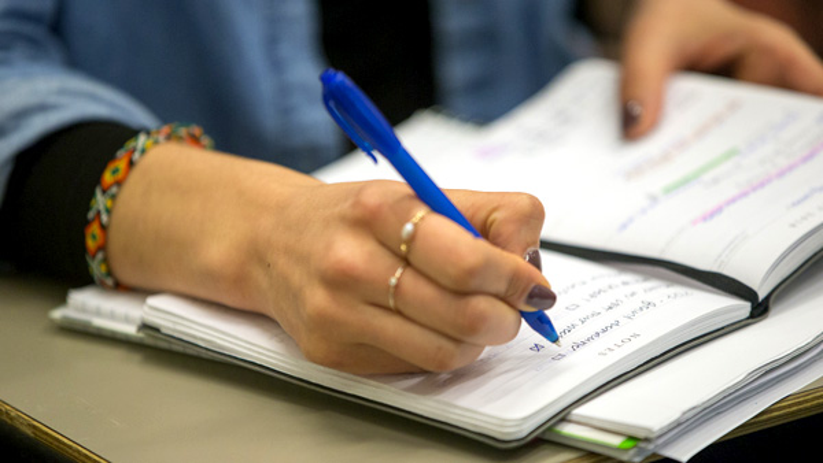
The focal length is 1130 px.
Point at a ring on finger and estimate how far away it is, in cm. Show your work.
Pixel: (410, 232)
Endpoints: (401, 254), (424, 208)
Span in pixels = √((424 − 401)² + (254 − 208)²) = 51 px
Real span ≈ 1.7 cm
Distance = focal length × real span ÷ span in pixels = 1130 × 1.7 ÷ 51 = 37.7 cm
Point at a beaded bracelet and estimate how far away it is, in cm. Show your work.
Pixel: (114, 186)
Endpoints: (87, 262), (169, 123)
Span in pixels = √((169 − 87)² + (262 − 123)²) = 161 px
Real span ≈ 7.2 cm
Distance = focal length × real span ÷ span in pixels = 1130 × 7.2 ÷ 161 = 50.5 cm
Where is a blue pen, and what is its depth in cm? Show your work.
Pixel: (405, 165)
Endpoints: (323, 74), (558, 343)
Span in pixels = √((558 − 323)² + (343 − 74)²) = 357 px
Real span ≈ 12.2 cm
Distance = focal length × real span ÷ span in pixels = 1130 × 12.2 ÷ 357 = 38.6 cm
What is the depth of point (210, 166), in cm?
48.4
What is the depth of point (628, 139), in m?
0.608
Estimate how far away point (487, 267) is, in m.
0.376
